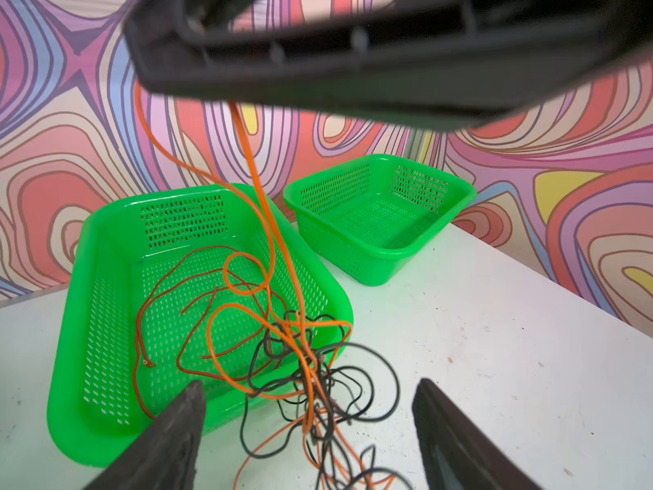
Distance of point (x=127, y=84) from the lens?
362 millimetres from the camera.
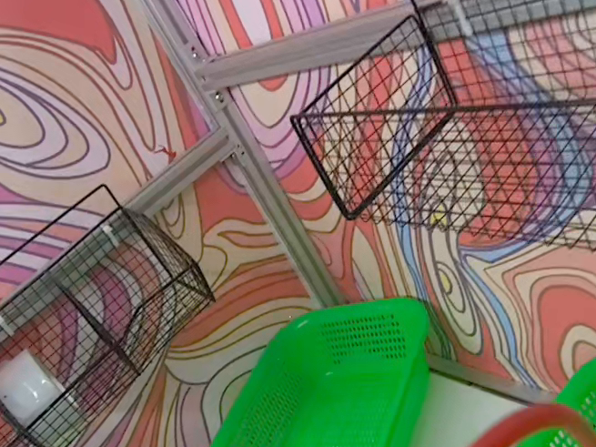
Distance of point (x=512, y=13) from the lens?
433 millimetres from the camera.
